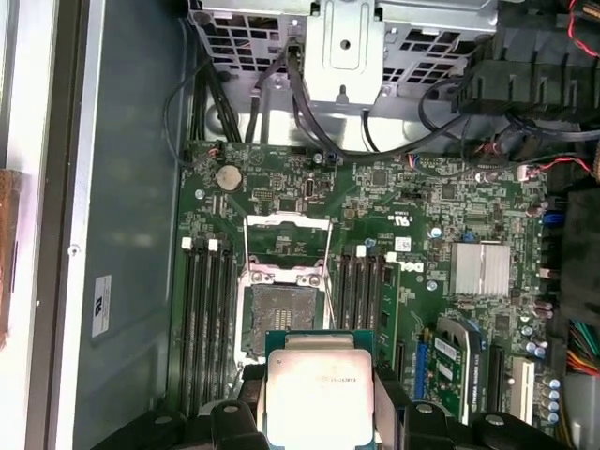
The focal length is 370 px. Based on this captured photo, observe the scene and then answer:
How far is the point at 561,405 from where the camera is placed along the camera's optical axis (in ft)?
0.99

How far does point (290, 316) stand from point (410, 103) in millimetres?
209

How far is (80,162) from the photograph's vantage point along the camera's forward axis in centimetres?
15.3

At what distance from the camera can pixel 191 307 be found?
0.30 meters

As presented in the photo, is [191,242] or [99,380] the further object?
[191,242]

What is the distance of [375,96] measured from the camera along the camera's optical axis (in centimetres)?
22.6

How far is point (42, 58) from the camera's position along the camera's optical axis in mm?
319

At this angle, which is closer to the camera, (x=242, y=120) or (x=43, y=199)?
(x=43, y=199)

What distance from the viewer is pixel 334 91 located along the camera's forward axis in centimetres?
22.5

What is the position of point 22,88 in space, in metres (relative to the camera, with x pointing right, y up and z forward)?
(-0.238, 0.121, 0.318)

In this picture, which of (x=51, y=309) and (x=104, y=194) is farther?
(x=104, y=194)

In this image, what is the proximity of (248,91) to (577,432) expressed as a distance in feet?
1.28

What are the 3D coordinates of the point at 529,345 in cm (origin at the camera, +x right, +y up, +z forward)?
(18.9, -9.5, 30.1)

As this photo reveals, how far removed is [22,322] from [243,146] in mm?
243

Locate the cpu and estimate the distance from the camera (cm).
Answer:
[319, 390], 14.7 cm

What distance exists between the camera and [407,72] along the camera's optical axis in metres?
0.30

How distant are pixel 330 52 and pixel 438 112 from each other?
14.3cm

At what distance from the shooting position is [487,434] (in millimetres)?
100
